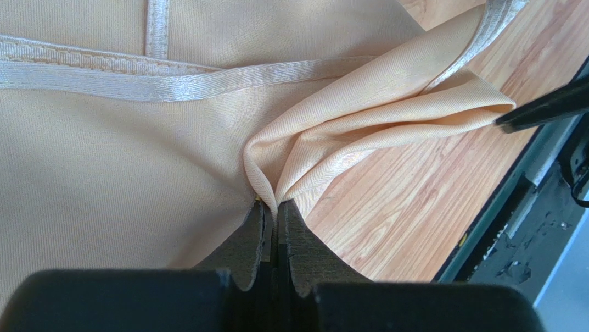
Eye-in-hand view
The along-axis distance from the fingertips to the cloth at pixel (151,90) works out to 21 millimetres.
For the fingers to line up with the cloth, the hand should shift 45 millimetres to the left.
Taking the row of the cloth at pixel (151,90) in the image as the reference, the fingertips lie below it.
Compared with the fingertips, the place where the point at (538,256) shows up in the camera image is lower.
